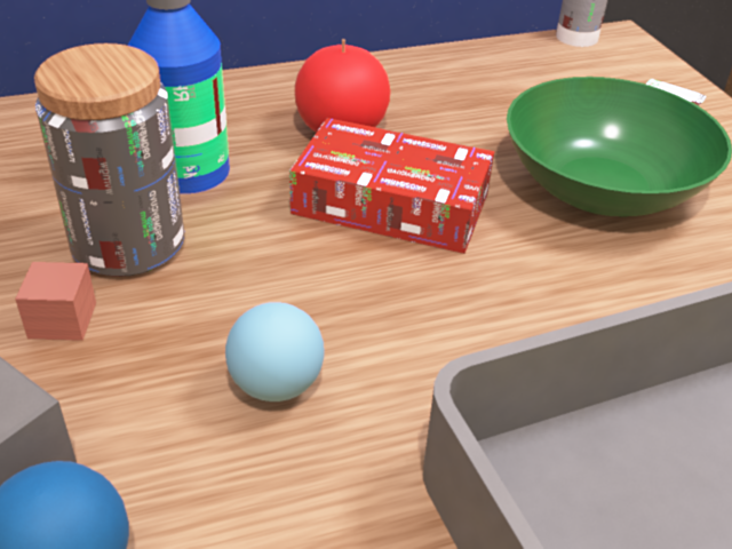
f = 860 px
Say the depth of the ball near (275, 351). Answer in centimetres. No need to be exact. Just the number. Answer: 47
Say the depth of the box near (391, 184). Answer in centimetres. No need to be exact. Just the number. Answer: 61
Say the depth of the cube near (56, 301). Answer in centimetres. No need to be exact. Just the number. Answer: 51
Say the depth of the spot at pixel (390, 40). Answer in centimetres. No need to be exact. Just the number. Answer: 94
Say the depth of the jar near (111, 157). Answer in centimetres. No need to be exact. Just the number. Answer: 51
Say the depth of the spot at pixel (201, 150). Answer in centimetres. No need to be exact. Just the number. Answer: 64
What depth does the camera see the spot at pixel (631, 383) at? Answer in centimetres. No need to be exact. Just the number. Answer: 51
